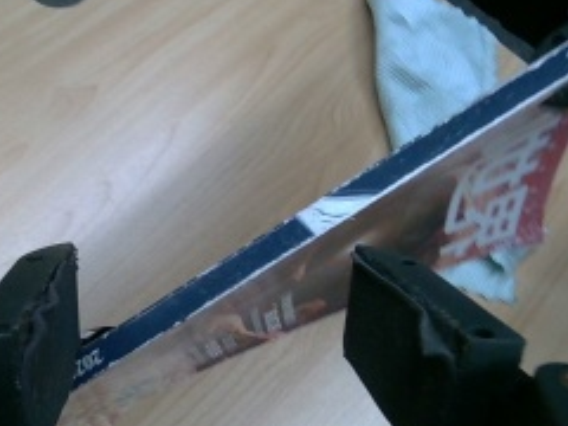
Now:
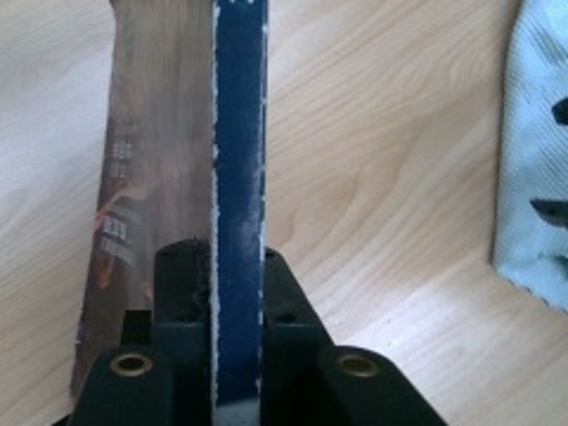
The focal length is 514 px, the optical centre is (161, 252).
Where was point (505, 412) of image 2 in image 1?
hidden
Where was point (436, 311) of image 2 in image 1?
hidden
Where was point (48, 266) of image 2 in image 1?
hidden
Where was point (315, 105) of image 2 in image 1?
[223, 168]
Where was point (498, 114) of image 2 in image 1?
[386, 143]
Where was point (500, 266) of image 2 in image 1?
hidden
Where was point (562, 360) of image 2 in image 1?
hidden
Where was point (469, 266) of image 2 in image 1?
hidden
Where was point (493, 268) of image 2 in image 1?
hidden
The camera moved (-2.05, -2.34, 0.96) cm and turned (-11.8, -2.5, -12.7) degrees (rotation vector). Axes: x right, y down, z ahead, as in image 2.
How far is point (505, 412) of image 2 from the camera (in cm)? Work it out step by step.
In image 1: hidden, so can't triangulate
Depth by eye: about 32.5 cm
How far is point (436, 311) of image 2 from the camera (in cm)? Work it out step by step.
In image 1: hidden, so can't triangulate
Depth by eye: about 32.5 cm
